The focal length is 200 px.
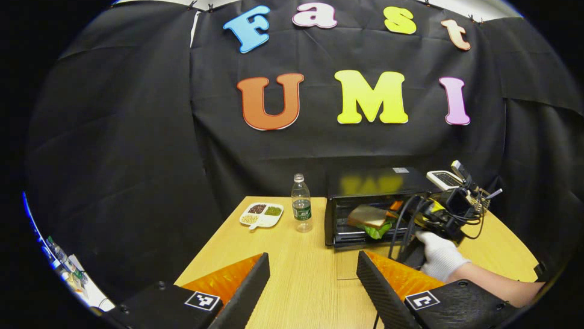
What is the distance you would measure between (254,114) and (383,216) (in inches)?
27.59

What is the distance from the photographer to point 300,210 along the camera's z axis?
1.886 ft

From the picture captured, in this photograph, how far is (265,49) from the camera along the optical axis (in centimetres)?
74.9

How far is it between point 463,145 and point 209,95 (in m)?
1.301

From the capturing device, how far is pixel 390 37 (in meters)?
0.658

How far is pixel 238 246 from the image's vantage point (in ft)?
1.745

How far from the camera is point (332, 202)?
17.40 inches

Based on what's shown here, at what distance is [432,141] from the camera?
0.731 meters

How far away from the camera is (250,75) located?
792 mm

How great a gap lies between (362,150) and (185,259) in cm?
105.2

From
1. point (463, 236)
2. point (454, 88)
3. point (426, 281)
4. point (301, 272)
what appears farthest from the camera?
point (454, 88)

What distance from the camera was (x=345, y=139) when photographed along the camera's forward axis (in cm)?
82.4

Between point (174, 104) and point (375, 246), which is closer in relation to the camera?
point (375, 246)

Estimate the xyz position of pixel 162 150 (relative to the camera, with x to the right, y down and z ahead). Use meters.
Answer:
(-0.551, -0.072, 0.678)

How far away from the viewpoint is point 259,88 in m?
0.807

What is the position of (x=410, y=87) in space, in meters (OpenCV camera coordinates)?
(0.547, -0.434, 0.721)

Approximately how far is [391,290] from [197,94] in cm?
98.5

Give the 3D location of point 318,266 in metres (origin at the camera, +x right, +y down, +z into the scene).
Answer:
(0.061, 0.300, 0.431)

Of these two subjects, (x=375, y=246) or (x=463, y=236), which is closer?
(x=463, y=236)

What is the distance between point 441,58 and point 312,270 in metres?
1.170

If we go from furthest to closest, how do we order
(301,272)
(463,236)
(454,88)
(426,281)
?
(454,88) > (301,272) > (463,236) > (426,281)

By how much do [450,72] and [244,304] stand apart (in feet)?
3.777
